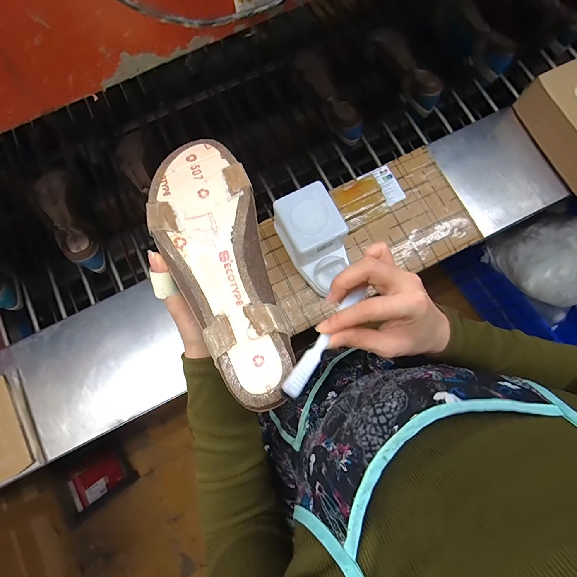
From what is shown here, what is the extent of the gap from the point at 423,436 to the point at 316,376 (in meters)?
0.207

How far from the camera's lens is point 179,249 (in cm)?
25.2

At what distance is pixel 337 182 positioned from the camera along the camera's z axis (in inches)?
40.08

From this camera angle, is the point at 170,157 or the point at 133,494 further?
the point at 133,494

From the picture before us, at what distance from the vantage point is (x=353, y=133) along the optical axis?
70.1 centimetres

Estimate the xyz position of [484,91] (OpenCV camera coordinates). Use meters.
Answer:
(0.489, -0.492, 0.764)

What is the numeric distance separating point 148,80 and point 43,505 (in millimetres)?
1240

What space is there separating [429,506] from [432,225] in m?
0.564

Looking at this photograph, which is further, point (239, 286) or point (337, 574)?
point (239, 286)

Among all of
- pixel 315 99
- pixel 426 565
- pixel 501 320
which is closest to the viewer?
pixel 426 565

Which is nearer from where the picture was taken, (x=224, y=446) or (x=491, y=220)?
(x=224, y=446)

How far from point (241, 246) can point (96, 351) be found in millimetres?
489

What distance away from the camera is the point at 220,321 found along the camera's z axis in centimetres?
25.7

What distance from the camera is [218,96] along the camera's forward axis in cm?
95.1

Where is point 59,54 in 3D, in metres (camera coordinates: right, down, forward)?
(-0.178, -0.182, 0.238)

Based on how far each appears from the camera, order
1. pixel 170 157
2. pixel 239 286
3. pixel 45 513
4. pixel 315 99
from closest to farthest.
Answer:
pixel 239 286 < pixel 170 157 < pixel 315 99 < pixel 45 513

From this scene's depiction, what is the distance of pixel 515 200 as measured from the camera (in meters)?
0.653

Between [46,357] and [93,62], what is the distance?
0.561 m

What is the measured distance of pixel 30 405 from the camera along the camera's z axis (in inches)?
23.13

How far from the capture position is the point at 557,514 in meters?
0.145

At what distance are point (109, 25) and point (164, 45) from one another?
46mm

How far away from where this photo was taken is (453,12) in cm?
76.6

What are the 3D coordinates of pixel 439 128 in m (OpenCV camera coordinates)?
(0.375, -0.399, 0.761)
